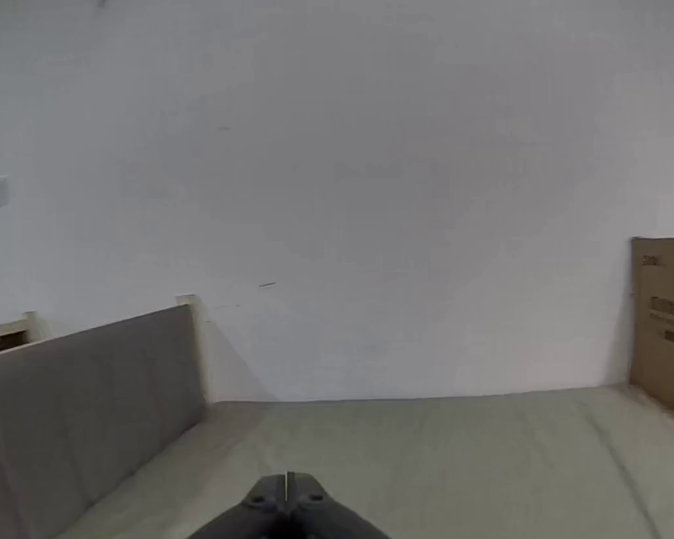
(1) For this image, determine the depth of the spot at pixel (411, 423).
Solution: 92.9 cm
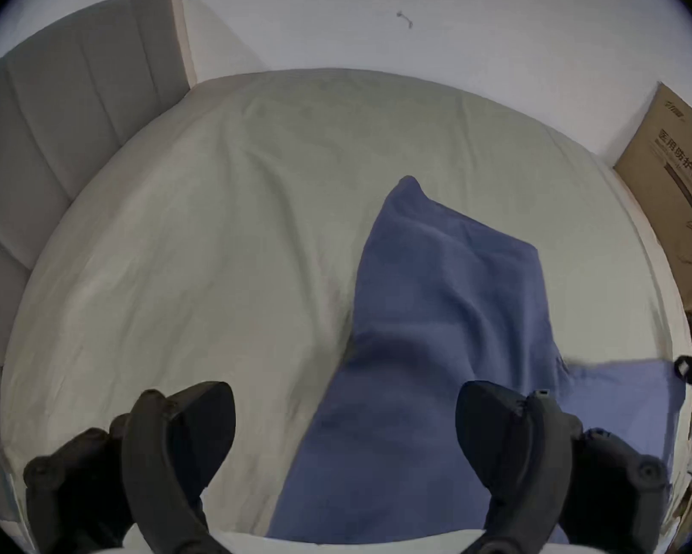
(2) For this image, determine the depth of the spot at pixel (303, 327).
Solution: 15.2 cm
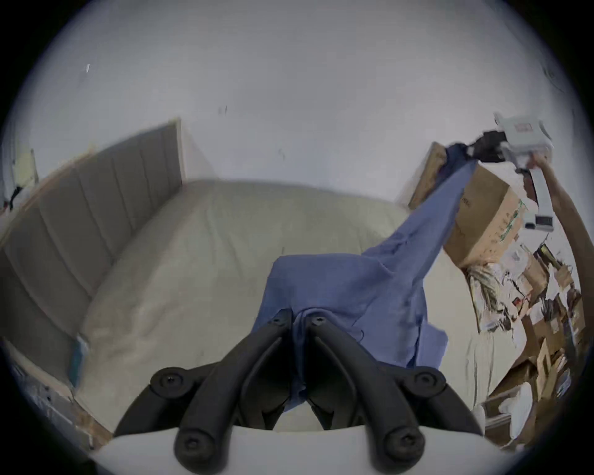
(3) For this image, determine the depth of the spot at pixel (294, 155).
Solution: 88.1 cm
